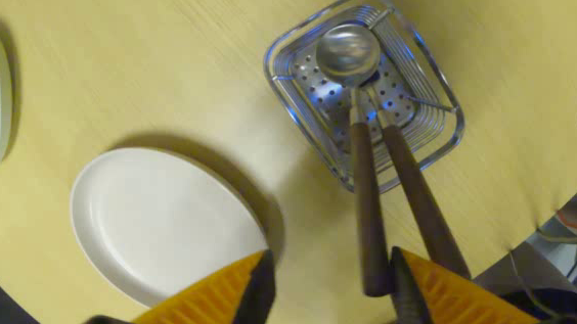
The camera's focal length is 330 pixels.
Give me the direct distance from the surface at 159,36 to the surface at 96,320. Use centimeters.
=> 27.9 cm
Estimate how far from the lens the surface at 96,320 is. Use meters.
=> Maybe 0.078 m.
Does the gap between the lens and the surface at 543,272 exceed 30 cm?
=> Yes
